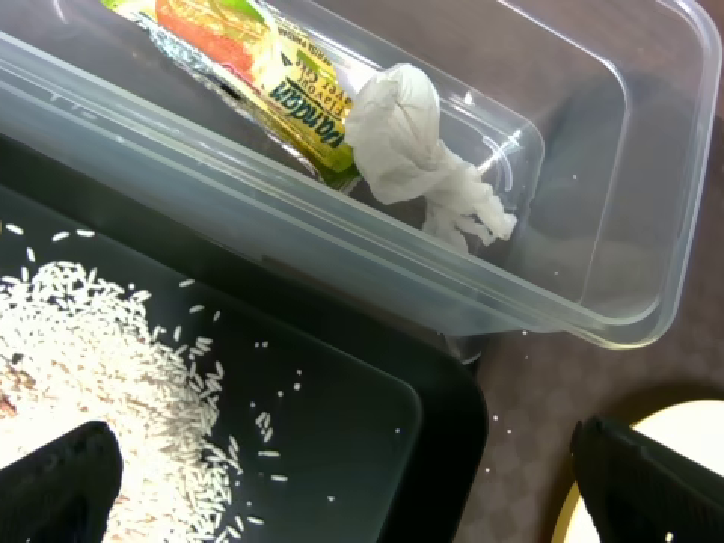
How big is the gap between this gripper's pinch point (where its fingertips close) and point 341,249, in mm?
71

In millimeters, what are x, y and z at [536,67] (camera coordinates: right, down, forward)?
(77, -91, 221)

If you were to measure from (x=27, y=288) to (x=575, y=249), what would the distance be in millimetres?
218

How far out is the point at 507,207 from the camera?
0.248 metres

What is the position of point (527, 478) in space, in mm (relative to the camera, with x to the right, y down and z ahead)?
(76, 96, 229)

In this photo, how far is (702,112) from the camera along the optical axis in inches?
6.48

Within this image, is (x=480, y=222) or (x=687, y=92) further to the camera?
(x=480, y=222)

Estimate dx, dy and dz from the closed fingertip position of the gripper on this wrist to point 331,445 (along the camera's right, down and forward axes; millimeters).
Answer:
(-9, 40, 113)

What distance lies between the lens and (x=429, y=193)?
215mm

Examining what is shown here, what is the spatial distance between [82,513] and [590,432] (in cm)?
9.2

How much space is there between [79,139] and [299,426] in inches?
5.35

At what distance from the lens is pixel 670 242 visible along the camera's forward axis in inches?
5.88

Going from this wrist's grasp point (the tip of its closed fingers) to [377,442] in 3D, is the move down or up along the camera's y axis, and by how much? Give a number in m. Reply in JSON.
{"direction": "down", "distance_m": 0.041}

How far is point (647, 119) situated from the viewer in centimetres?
18.7

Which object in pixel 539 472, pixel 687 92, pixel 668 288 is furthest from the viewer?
pixel 539 472

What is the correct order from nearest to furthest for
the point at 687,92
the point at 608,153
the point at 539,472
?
the point at 687,92
the point at 608,153
the point at 539,472

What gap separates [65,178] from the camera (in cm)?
17.9

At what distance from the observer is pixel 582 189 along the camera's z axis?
0.209m

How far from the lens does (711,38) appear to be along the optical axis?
0.172 meters

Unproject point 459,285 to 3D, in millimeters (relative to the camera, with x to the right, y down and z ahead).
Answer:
(27, 4, 139)

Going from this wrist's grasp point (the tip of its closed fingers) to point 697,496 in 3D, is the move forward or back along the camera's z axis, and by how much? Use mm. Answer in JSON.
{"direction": "back", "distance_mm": 32}

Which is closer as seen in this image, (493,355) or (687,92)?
(687,92)

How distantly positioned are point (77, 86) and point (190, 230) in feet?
0.234

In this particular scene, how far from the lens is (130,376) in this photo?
0.192 m

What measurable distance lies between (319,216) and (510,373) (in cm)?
14.8

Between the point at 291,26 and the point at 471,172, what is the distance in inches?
4.23

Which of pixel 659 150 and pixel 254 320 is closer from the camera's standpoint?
pixel 659 150
